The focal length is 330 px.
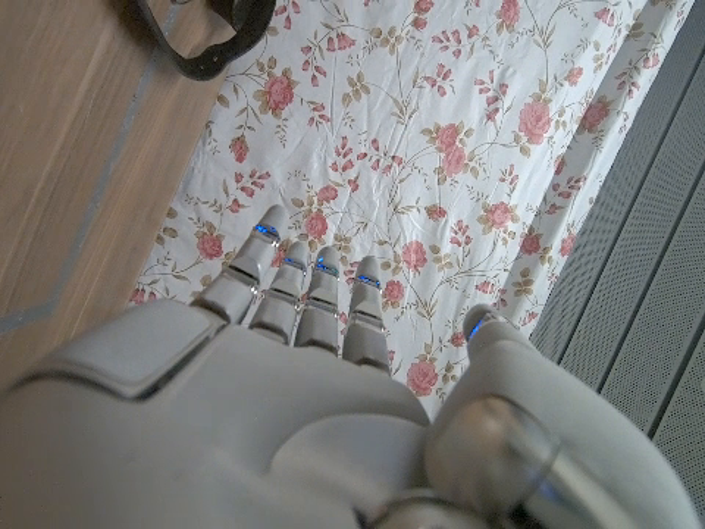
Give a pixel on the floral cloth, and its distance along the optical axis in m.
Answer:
(448, 132), 0.730 m

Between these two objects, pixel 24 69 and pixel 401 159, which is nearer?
pixel 24 69

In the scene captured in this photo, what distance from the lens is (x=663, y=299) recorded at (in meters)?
1.29

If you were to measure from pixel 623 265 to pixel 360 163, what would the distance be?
4.598ft

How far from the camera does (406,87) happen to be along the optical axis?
69.7 centimetres

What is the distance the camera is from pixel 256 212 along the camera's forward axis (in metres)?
0.66

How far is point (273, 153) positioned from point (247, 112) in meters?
0.08

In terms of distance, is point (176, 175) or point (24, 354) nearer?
point (24, 354)

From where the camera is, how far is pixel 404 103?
701 mm

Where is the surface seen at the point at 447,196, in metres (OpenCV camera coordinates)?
(0.210, -0.140, 0.748)

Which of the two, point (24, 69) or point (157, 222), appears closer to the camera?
point (24, 69)

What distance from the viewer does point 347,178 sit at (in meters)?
0.69

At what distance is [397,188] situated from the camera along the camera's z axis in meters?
0.72

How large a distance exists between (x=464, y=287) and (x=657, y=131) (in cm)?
151.5

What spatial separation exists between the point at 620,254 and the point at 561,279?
261 millimetres

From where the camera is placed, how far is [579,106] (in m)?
0.80

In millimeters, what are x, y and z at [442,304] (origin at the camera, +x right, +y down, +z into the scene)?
(211, 89, 781)

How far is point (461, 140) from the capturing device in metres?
0.74
